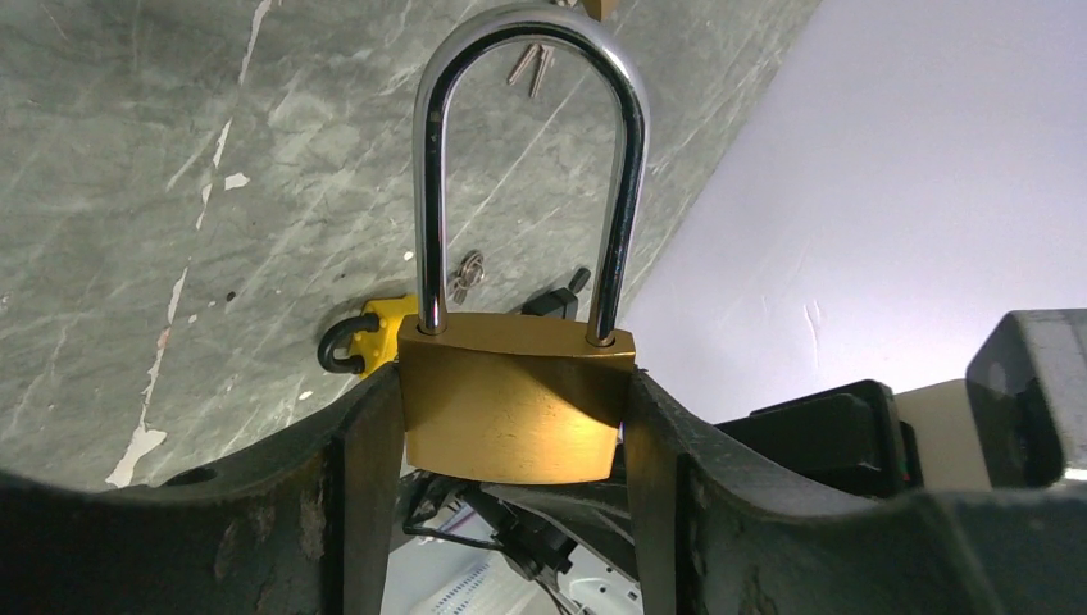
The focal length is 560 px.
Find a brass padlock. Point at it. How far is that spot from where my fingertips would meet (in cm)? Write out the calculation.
Where the fingertips would meet: at (519, 376), depth: about 14.9 cm
Brass padlock: at (514, 381), depth: about 12.9 cm
Ahead = object depth - fingertip depth = 12.9 - 14.9 = -2.0 cm
Right of the fingertips: about 0.0 cm
Down from the fingertips: about -0.1 cm
Total distance = sqrt(ahead^2 + right^2 + down^2) = sqrt((-2.0)^2 + 0.0^2 + (-0.1)^2) = 2.0 cm
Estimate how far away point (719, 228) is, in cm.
74.1
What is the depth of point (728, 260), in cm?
74.0
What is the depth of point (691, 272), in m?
0.764
